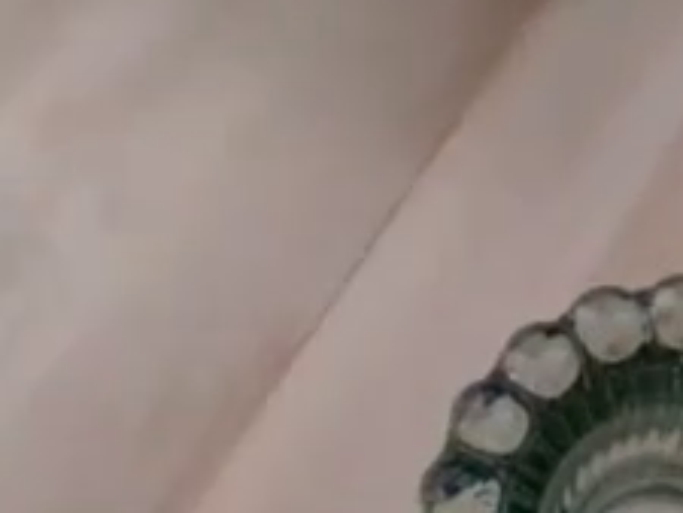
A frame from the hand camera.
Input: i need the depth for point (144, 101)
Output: 255 millimetres
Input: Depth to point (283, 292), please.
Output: 233 millimetres
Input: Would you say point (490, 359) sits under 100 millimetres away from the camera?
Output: No
